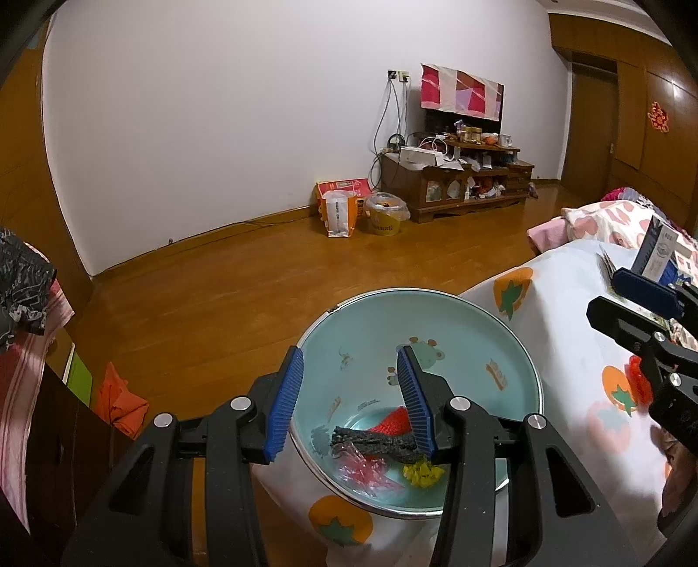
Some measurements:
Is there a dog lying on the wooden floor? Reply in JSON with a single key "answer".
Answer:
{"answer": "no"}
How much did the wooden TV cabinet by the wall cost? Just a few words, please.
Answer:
Can't tell from the photo.
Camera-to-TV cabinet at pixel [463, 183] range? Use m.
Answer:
1.72 metres
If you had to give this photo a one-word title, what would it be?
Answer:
Basin
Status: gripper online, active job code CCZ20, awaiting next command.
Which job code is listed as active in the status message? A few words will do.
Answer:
Job code CCZ20
